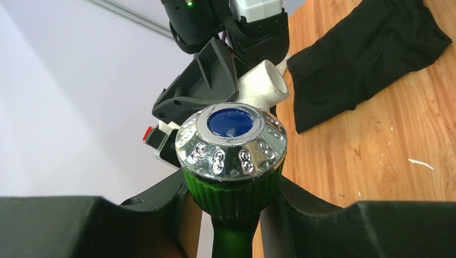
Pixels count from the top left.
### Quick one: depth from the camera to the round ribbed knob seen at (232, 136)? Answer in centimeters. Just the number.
7.5

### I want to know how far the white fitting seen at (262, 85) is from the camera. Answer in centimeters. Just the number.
16.1

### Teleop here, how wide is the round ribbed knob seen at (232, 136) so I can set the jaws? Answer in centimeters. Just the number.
3.6

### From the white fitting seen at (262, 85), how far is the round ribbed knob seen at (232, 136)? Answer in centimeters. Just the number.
9.4

